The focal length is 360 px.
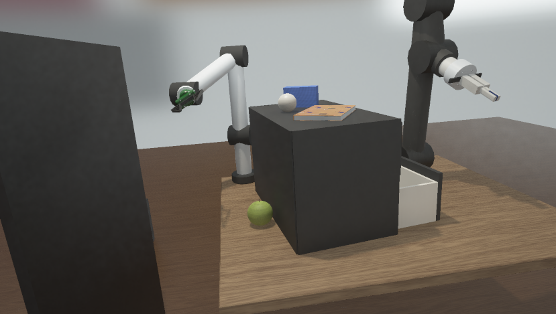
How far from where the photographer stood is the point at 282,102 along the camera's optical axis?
1078 mm

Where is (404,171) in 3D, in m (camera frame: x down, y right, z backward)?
(0.044, 0.393, -1.120)

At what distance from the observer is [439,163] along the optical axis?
154.6 centimetres

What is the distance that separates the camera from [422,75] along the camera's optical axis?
1.202m

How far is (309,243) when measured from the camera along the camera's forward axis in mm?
906

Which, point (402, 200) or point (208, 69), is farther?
point (208, 69)

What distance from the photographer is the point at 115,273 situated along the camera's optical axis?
1088mm

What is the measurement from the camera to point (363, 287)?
774 mm

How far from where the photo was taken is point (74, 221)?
0.851 meters

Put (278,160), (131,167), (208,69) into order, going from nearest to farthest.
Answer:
(278,160) → (208,69) → (131,167)

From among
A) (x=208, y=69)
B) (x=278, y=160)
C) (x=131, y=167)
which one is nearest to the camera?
(x=278, y=160)

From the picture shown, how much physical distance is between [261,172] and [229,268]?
0.403 meters

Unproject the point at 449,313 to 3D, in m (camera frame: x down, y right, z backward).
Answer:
(0.750, 0.817, -1.723)

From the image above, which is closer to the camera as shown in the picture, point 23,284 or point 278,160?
point 23,284

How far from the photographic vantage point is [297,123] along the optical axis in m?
0.914

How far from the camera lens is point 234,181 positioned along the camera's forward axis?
1.456 metres

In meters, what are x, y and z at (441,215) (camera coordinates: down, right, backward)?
(0.173, 0.486, -1.072)

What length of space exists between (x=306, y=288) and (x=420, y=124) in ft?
2.510

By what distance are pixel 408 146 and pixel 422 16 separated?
0.437 meters

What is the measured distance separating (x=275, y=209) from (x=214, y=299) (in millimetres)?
1103

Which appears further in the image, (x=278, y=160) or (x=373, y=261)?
(x=278, y=160)

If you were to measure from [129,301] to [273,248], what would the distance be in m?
0.587

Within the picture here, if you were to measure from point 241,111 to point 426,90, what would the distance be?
0.667 metres
